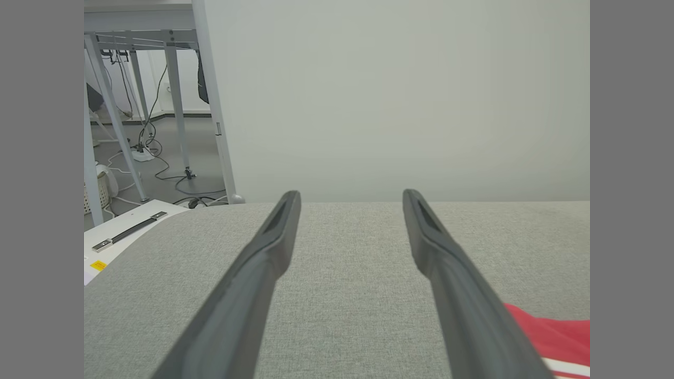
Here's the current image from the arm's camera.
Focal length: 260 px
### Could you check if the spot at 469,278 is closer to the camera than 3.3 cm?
no

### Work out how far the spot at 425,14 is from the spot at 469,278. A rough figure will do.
58 cm

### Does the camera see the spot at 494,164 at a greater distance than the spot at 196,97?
no

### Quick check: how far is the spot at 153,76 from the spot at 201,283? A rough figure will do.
265 cm

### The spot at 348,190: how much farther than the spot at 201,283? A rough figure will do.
40 cm

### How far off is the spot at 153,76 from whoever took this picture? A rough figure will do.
220 cm

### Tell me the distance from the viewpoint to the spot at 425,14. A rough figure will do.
49 cm

